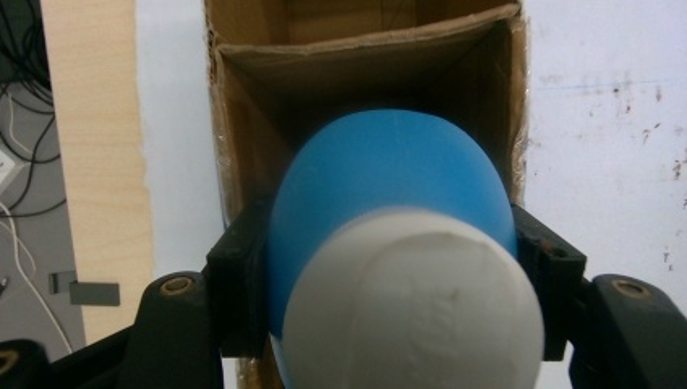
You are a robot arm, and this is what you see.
Query: Please tell me the depth of the white cap @ (413, 303) as seen from the camera. (in cm) A rough figure will do. Just the number.
Result: 6
Query: Please tell me the depth of the point at (418, 119) as seen from the camera. (in cm) A rough figure will do. Just the number.
Result: 8
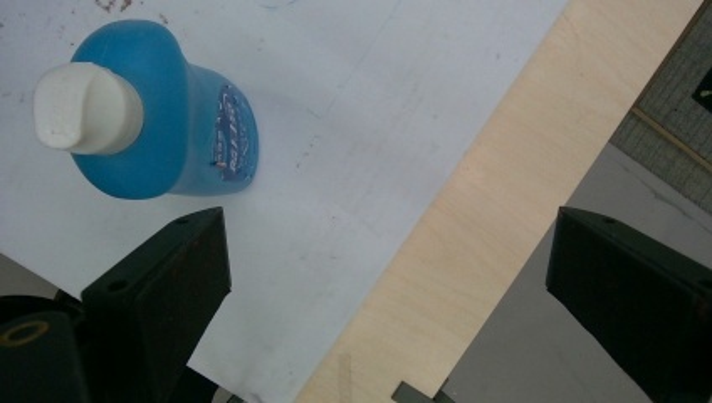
Query: Please tell me the depth of the blue bottle @ (160, 126) as seen from the camera. (in cm) A rough figure will do. Just the number.
Result: 15
Query: Please tell me the depth of the point at (36, 237) as seen from the camera. (in cm) A rough figure will do. Just the number.
Result: 31
